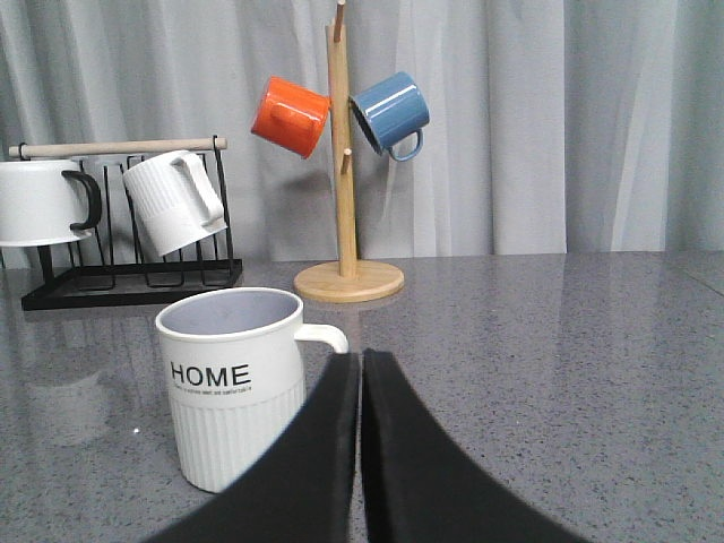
### Out of pixel (338,458) and the cup near (232,384), which one is the farther away? Return JSON.
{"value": "cup near (232,384)"}

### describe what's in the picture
A white mug with lettering sits on a speckled dark countertop, with more mugs on a black rack and a wooden stand in front of a grey curtain.

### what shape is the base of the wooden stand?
Round, a flat disc

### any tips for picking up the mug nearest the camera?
Grip it by the handle or across the rim and keep it upright, avoiding a hard squeeze in case it's ceramic.

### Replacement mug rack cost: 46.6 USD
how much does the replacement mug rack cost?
46.6 USD

